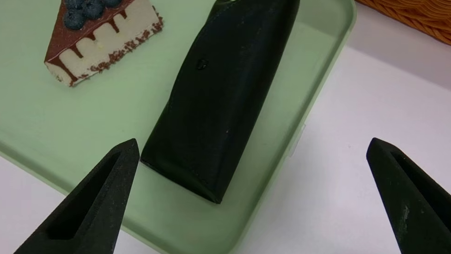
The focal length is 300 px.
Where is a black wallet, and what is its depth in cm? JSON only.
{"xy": [193, 149], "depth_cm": 20.3}
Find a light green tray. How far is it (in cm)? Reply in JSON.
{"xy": [51, 125], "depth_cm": 24.9}
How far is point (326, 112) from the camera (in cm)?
24.7
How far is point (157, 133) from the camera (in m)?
0.224
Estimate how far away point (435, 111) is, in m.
0.244
